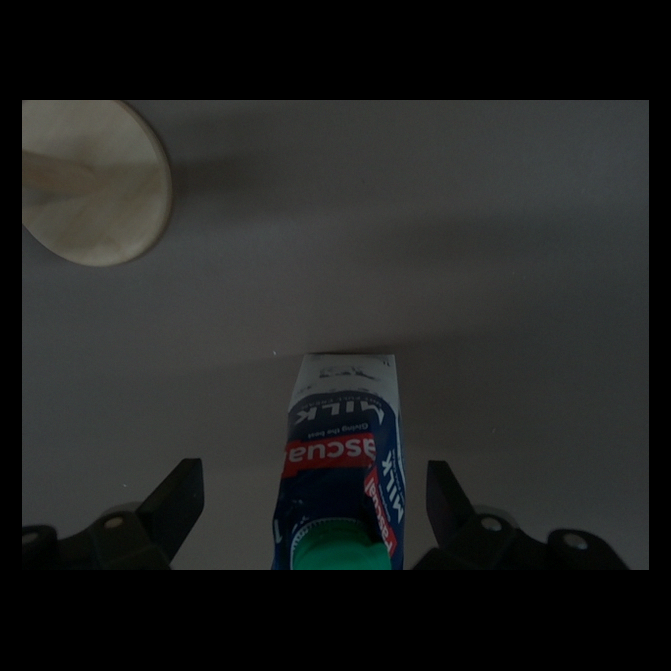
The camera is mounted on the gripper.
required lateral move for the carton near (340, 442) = right
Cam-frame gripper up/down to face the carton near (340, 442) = up
